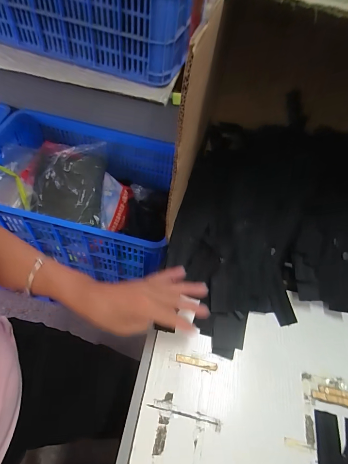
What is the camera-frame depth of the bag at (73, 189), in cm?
88.0
